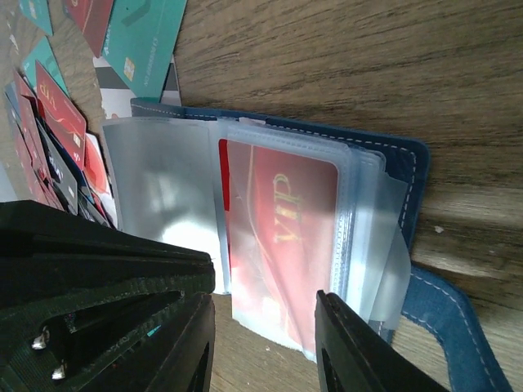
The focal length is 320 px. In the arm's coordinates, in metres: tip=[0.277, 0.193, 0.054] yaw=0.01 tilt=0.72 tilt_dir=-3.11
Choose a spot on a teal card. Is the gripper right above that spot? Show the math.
Teal card: pixel (144, 26)
Going straight down, the gripper lands at: (318, 265)
Offset right in the image ~ -0.109 m
Offset up in the image ~ 0.080 m
Image right, in the arm's axes = (cos(yaw), sin(yaw)) = (cos(0.01), sin(0.01)) = (1.000, 0.010)
Image up, in the arm's axes = (-sin(yaw), cos(yaw)) = (-0.010, 1.000)
Move = offset right * image right + offset up * image up = -0.109 * (1.000, 0.010) + 0.080 * (-0.010, 1.000) = (-0.110, 0.079) m
New position = tip + move = (0.277, 0.193) + (-0.110, 0.079) = (0.167, 0.272) m
Length of the move = sqrt((-0.110)**2 + 0.079**2) = 0.135 m
Lined up (within 0.02 m)? 0.135 >= 0.02, so no
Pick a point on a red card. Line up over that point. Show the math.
Red card: pixel (66, 122)
Going straight down, the gripper lands at: (318, 265)
Offset right in the image ~ -0.248 m
Offset up in the image ~ 0.014 m
Image right, in the arm's axes = (cos(yaw), sin(yaw)) = (cos(0.01), sin(0.01)) = (1.000, 0.010)
Image up, in the arm's axes = (-sin(yaw), cos(yaw)) = (-0.010, 1.000)
Move = offset right * image right + offset up * image up = -0.248 * (1.000, 0.010) + 0.014 * (-0.010, 1.000) = (-0.248, 0.012) m
New position = tip + move = (0.277, 0.193) + (-0.248, 0.012) = (0.029, 0.205) m
Length of the move = sqrt((-0.248)**2 + 0.012**2) = 0.248 m
Lined up before moving (within 0.02 m)? 0.248 >= 0.02, so no
